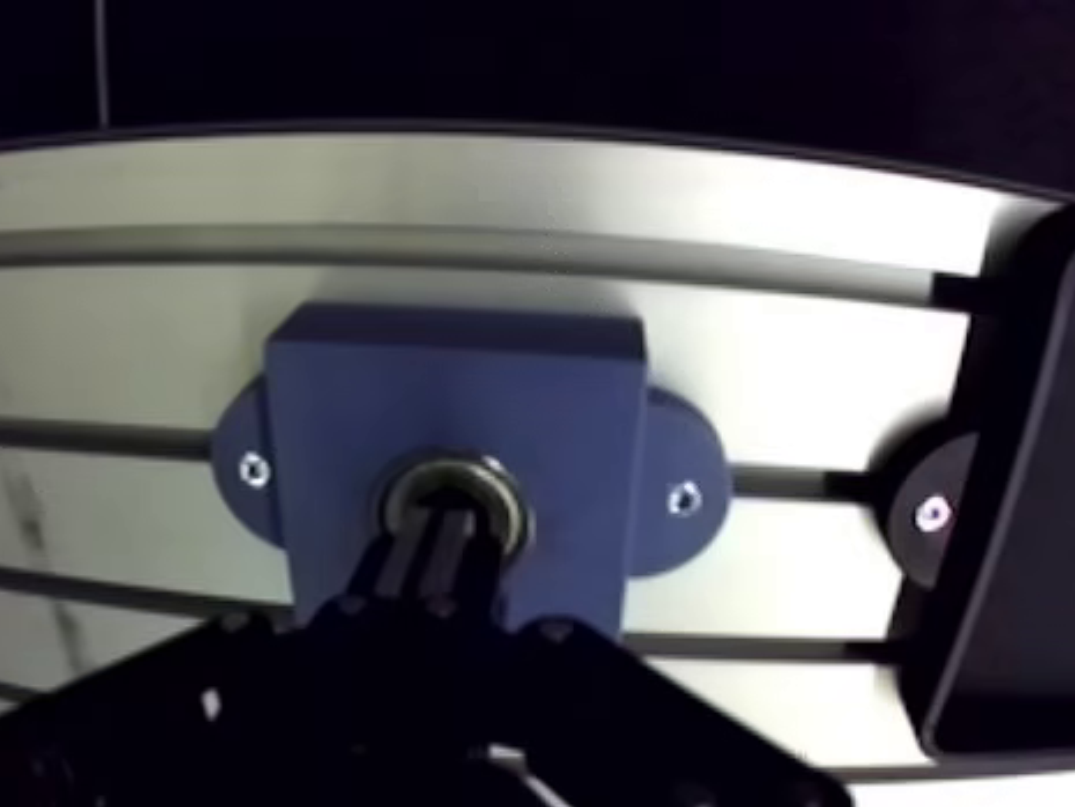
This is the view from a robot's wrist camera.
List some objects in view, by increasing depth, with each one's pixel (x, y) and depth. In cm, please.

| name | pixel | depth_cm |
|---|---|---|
| blue block | [354, 391] | 16.7 |
| silver screw | [253, 468] | 19.3 |
| silver screw | [930, 516] | 19.8 |
| silver screw | [685, 498] | 19.8 |

